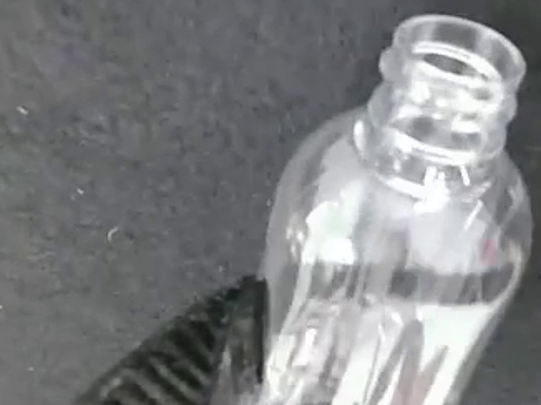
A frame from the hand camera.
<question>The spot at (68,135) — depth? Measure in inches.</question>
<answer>That's 6.1 in.</answer>
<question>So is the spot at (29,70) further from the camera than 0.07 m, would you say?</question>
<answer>yes</answer>
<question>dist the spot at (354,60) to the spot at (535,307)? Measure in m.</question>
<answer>Estimated: 0.067 m.</answer>
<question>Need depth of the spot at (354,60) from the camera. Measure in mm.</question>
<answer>About 128 mm from the camera.</answer>
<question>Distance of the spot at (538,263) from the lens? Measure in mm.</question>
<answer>I'd say 146 mm.</answer>
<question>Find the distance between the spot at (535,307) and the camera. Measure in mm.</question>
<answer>About 154 mm.</answer>
